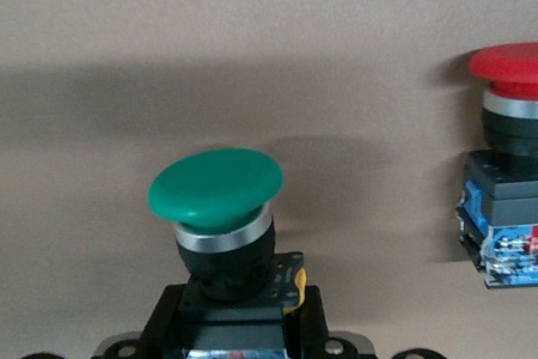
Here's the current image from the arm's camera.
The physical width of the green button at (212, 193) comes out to 3.5 centimeters.
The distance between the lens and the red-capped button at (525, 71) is 12.6 centimeters.
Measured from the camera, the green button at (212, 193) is 12.2 centimeters away.
